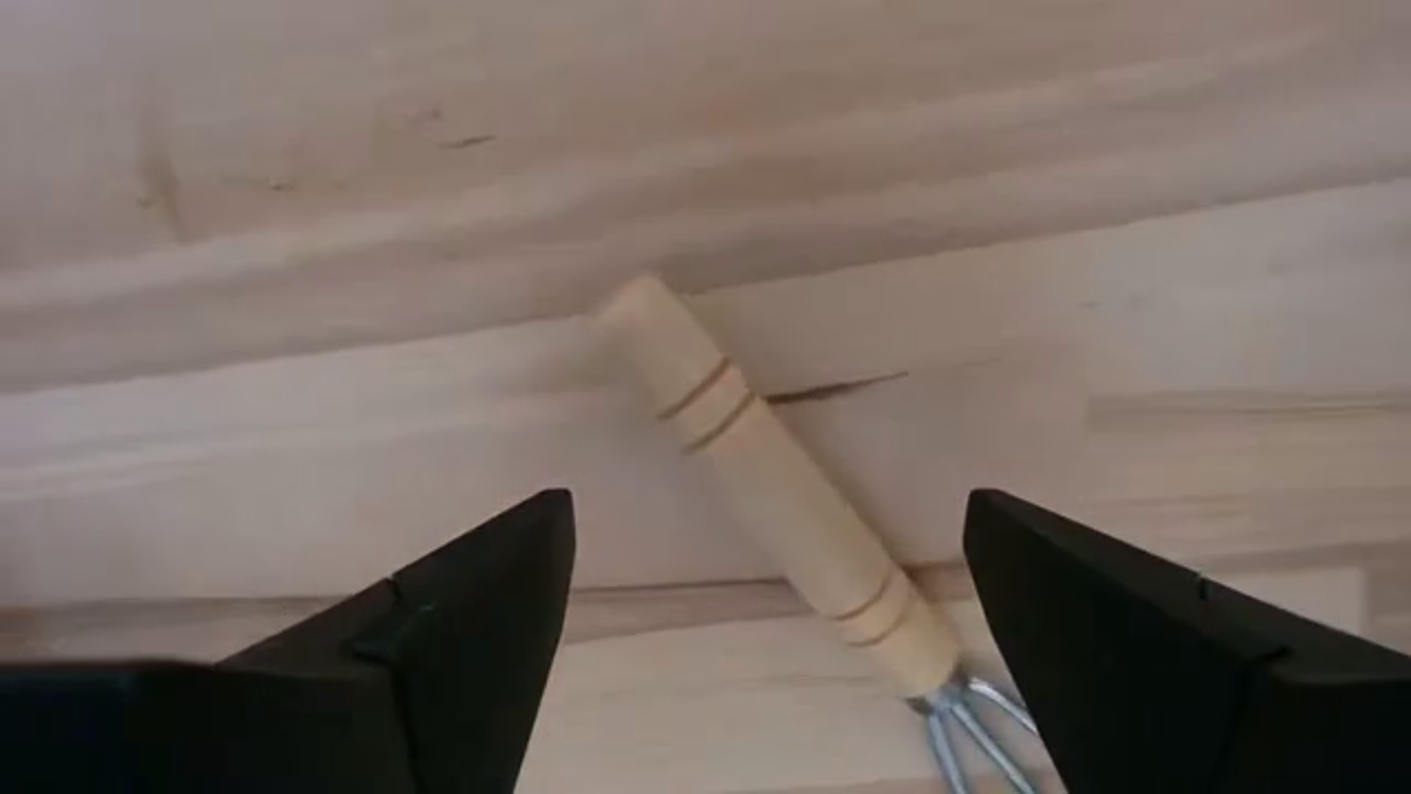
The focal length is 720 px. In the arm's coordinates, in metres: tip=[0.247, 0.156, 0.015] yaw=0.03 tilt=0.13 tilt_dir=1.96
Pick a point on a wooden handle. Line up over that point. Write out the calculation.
Wooden handle: at (790, 508)
Where the gripper would land: (775, 506)
Gap right in the image ~ 0.002 m
Gap up in the image ~ 0.000 m
Image right, in the arm's axes = (cos(yaw), sin(yaw)) = (cos(0.03), sin(0.03)) = (1.000, 0.030)
Image up, in the arm's axes = (-sin(yaw), cos(yaw)) = (-0.030, 1.000)
Move = gap right * image right + gap up * image up = 0.002 * (1.000, 0.030) + 0.000 * (-0.030, 1.000) = (0.002, 0.000) m
Goal = tip + move = (0.247, 0.156) + (0.002, 0.000) = (0.249, 0.156) m
Length of the move = sqrt(0.002**2 + 0.000**2) = 0.002 m
Lined up already (within 0.02 m)? 0.002 < 0.02, so yes
